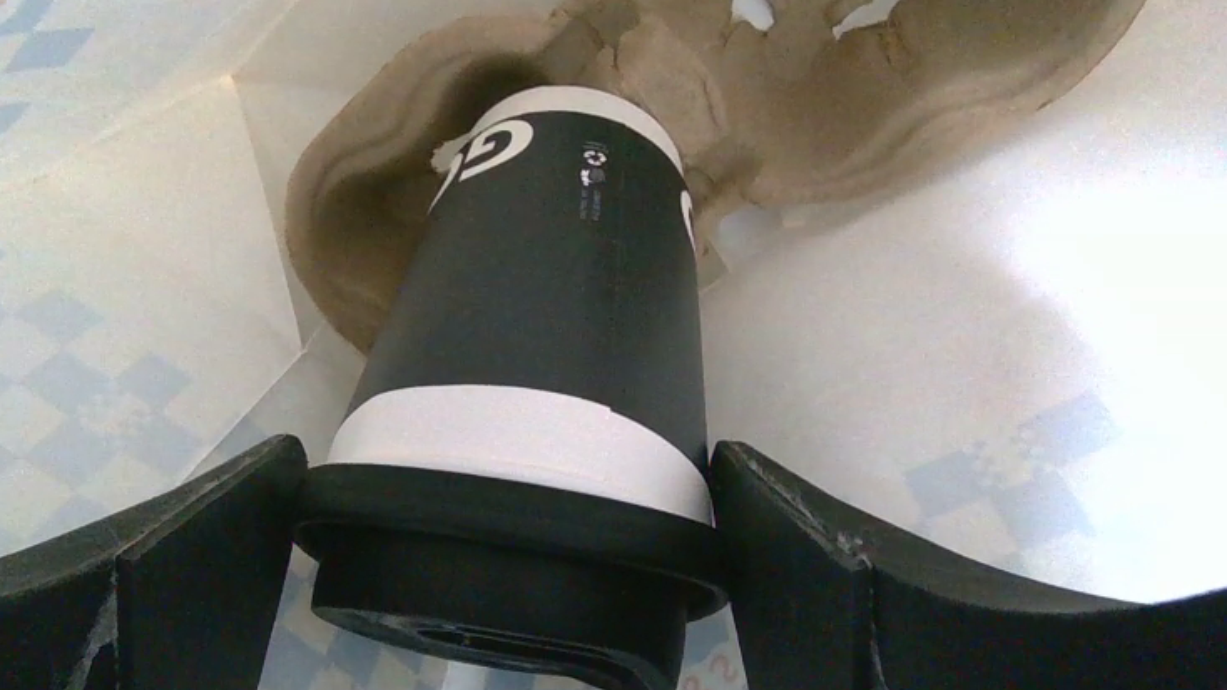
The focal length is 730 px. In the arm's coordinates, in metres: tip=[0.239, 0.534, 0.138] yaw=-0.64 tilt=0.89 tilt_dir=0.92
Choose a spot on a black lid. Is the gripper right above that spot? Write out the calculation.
Black lid: pixel (514, 593)
Going straight down, the gripper lands at: (513, 455)
Gap right in the picture ≈ 0.000 m
Gap up in the picture ≈ -0.017 m
Picture right, in the arm's axes = (cos(yaw), sin(yaw)) = (cos(-0.64), sin(-0.64)) = (0.802, -0.597)
Picture up, in the arm's axes = (-sin(yaw), cos(yaw)) = (0.597, 0.802)
Move = gap right · picture right + gap up · picture up = 0.000 · (0.802, -0.597) + (-0.017) · (0.597, 0.802) = (-0.010, -0.014) m
New position = tip + move = (0.239, 0.534) + (-0.010, -0.014) = (0.229, 0.520) m
Distance to move = √((-0.010)² + (-0.014)²) = 0.017 m
Lined up (within 0.02 m)? 0.017 < 0.02, so yes
